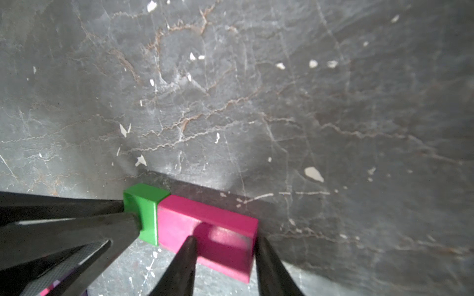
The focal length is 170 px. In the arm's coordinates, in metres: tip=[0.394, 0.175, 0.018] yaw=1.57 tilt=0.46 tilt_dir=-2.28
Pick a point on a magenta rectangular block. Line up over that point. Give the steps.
Magenta rectangular block: pixel (205, 217)
Where the gripper would land: (230, 242)
Gap right in the image ≈ -0.013 m
Gap up in the image ≈ 0.015 m
Image right, in the arm's axes = (cos(yaw), sin(yaw)) = (cos(1.57), sin(1.57)) = (0.001, 1.000)
Image up, in the arm's axes = (-sin(yaw), cos(yaw)) = (-1.000, 0.001)
Move = gap right × image right + gap up × image up = -0.013 × (0.001, 1.000) + 0.015 × (-1.000, 0.001) = (-0.015, -0.013) m
Goal = tip + move = (0.394, 0.175) + (-0.015, -0.013) = (0.379, 0.162) m
Length of the move = √((-0.015)² + (-0.013)²) = 0.01985 m
Lined up before the move (within 0.02 m)? 0.01985 < 0.02, so yes
